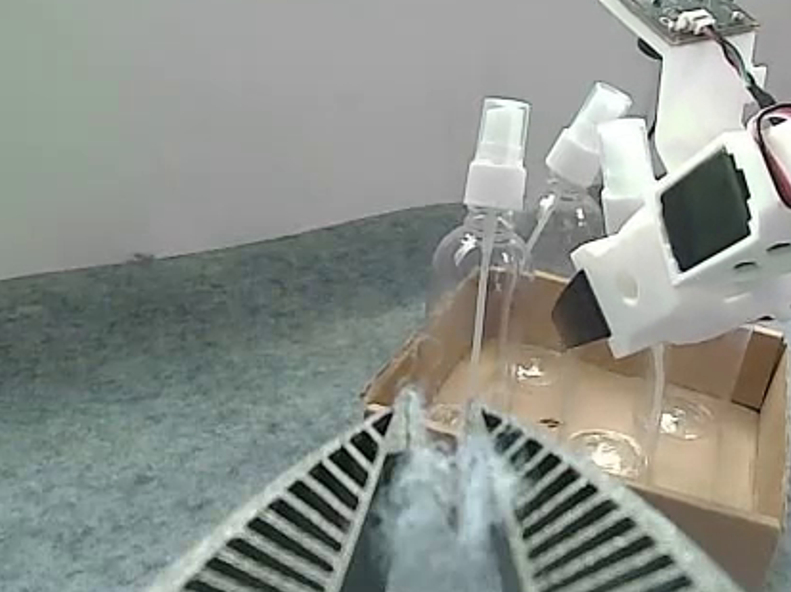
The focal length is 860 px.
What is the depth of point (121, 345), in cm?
41.7
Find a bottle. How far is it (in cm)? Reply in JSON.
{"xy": [479, 265], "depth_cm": 33.8}
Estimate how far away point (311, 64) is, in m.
0.51
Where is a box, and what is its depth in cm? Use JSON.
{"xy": [721, 481], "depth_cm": 37.1}
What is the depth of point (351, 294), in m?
0.49
